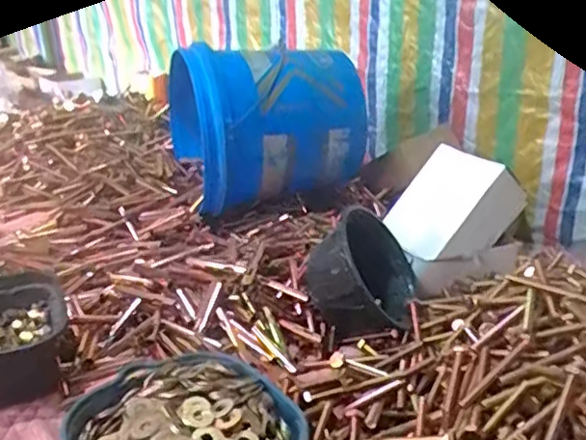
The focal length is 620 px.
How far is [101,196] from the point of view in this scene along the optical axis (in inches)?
40.33

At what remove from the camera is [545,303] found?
26.58 inches

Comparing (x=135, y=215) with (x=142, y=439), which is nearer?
(x=142, y=439)

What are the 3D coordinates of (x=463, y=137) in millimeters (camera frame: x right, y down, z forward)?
(305, -148, 1109)

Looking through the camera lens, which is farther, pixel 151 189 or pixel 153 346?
pixel 151 189

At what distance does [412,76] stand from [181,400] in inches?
32.44

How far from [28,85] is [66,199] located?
1.448m

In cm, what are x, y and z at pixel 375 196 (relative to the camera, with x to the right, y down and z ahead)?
(14.8, -4.3, 111.4)

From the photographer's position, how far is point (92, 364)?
2.272 feet

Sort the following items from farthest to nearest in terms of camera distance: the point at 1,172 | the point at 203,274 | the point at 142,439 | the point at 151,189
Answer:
the point at 1,172 → the point at 151,189 → the point at 203,274 → the point at 142,439

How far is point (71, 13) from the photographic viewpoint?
2.635m

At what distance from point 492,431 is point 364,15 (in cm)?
91.8

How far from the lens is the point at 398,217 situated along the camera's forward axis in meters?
0.943

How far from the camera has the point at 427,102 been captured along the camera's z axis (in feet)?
3.788

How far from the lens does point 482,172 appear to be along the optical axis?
84.8 cm

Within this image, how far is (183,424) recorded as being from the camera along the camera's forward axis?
0.528m

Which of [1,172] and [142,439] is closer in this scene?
[142,439]

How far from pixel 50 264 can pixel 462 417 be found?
62.4 cm

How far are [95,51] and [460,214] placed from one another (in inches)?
81.16

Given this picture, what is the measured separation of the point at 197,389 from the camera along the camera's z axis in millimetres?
570

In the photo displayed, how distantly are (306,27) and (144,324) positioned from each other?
857 mm

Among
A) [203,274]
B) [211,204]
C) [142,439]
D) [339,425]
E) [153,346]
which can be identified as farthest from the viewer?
[211,204]

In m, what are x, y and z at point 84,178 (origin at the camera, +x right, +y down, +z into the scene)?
(-0.366, -0.074, 1.084)
